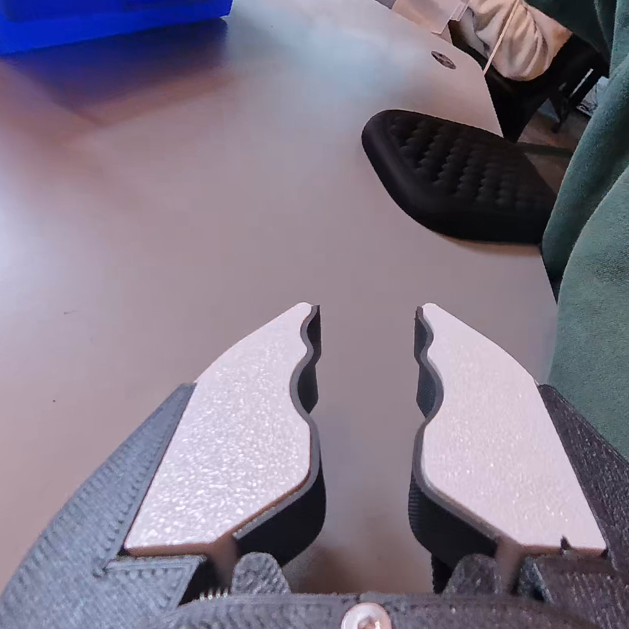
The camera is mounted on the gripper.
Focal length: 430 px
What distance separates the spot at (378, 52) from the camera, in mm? 451 millimetres
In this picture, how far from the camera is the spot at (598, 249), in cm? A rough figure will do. 24 centimetres
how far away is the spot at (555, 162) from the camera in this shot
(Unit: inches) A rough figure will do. 105 inches
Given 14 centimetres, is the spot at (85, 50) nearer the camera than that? No
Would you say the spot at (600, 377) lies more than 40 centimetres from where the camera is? No
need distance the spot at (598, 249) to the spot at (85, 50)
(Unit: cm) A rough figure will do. 32 centimetres
